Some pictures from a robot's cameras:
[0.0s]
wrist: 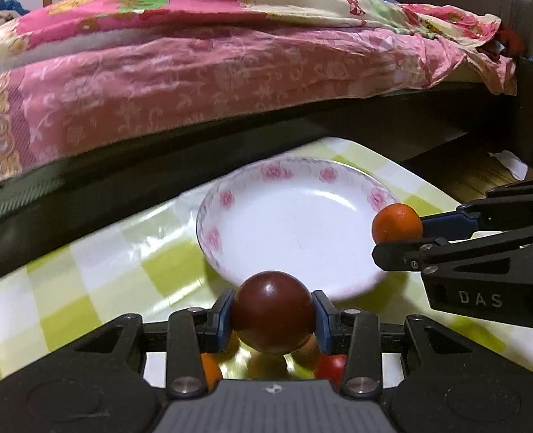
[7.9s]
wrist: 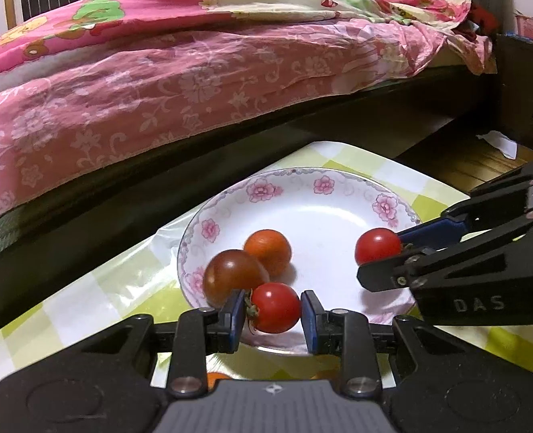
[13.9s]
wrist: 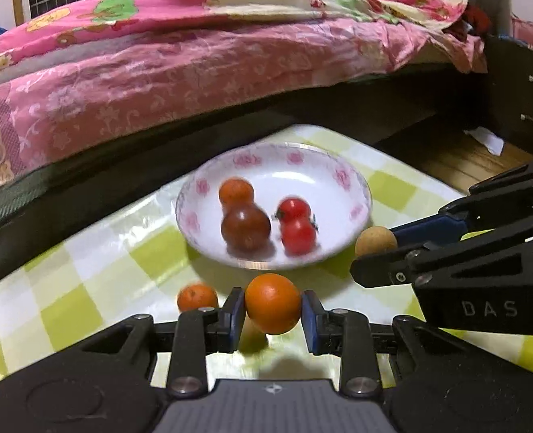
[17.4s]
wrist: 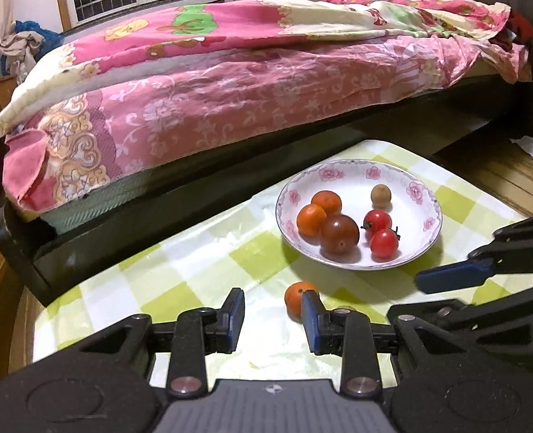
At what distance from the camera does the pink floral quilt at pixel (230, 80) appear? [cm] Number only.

34.5

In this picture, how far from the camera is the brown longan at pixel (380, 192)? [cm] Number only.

33.2

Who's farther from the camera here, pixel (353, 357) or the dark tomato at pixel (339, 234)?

dark tomato at pixel (339, 234)

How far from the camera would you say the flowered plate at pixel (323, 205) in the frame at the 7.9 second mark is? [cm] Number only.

27.1

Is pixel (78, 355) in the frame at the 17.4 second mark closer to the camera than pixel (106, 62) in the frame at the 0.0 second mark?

yes

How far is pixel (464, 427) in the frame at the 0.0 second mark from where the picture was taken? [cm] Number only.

3.7

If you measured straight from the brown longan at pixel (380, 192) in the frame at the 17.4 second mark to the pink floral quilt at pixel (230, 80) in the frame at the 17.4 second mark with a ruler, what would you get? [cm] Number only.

22.8

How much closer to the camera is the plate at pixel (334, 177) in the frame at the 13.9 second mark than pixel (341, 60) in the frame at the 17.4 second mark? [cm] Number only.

8.4

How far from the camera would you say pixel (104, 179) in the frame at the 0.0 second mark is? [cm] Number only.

27.2

